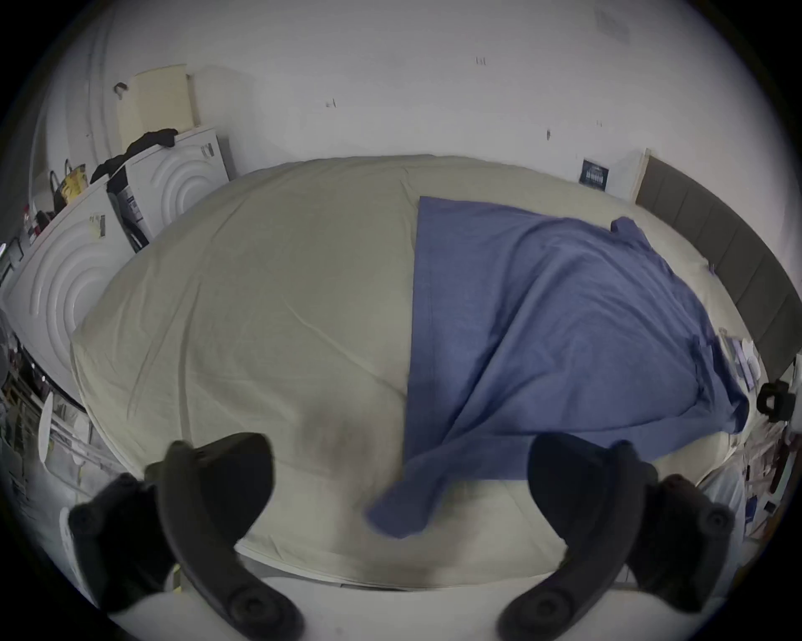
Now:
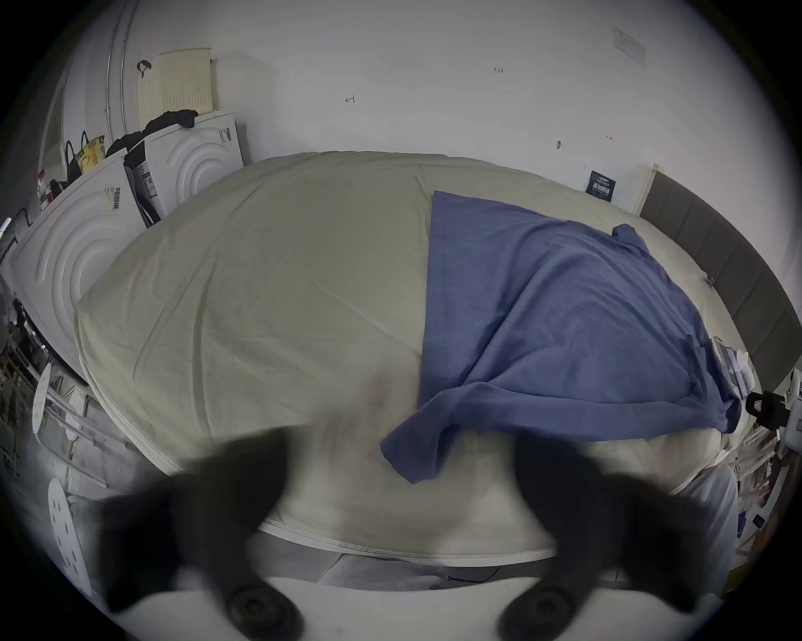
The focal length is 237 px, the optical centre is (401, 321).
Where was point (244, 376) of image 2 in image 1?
[228, 422]
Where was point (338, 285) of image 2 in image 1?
[317, 317]
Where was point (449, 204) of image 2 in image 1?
[436, 210]
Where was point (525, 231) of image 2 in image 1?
[520, 234]
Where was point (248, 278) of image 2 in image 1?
[227, 312]
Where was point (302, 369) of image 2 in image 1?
[283, 416]
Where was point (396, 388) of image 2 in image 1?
[380, 435]
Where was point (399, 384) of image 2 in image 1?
[383, 430]
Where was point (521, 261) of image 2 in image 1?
[516, 270]
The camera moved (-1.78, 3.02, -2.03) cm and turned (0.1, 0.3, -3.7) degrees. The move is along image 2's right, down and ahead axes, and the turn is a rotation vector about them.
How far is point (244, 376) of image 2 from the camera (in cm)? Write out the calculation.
Match in image 1: (228, 422)
Lens distortion: too large to triangulate
Depth ≈ 18.0 cm
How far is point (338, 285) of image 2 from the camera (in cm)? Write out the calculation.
Match in image 1: (317, 317)
Lens distortion: small
Corrected for the turn = (317, 317) rotated by (-0.1, -0.3, 3.7) degrees = (316, 312)
Disparity in y = 312 − 285 = 27 px
Pixels from centre = 312 − 321 = -9 px
Depth = (focal length × move down − pixels from centre × move ahead) / disparity = (237 × 3.02 − (-9) × (-2.03)) / 27 = (715.74 − 18.27) / 27 = 697.47 / 27 = 25.8 cm
